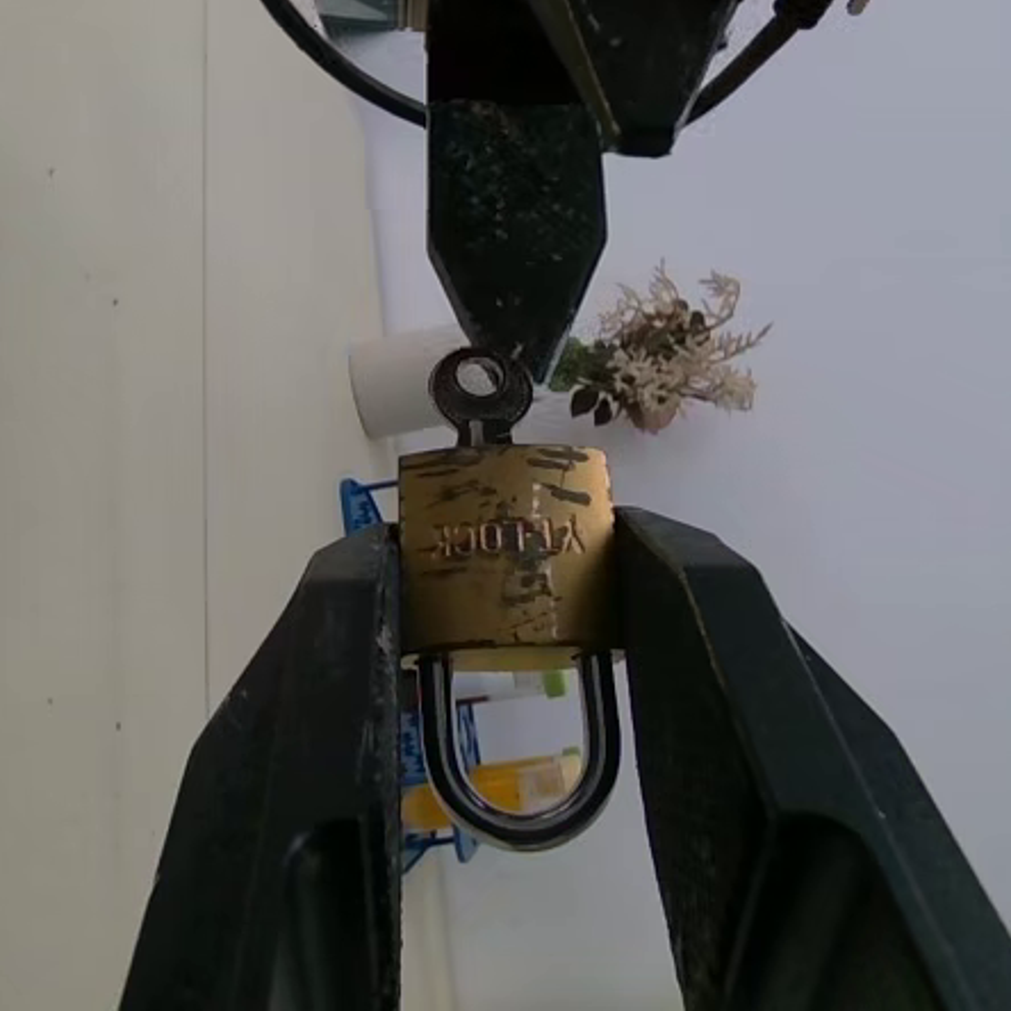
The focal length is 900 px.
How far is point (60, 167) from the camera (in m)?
0.283
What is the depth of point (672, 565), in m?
0.081
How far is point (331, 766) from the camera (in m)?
0.064
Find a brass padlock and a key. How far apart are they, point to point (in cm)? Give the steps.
Brass padlock: at (504, 547), depth: about 9.5 cm
Key: at (481, 395), depth: about 11.1 cm
Difference across the image: about 1.7 cm
Depth difference = 11.1 - 9.5 = 1.6 cm
Total distance = sqrt(difference across the image^2 + depth difference^2) = sqrt(1.7^2 + 1.6^2) = 2.3 cm
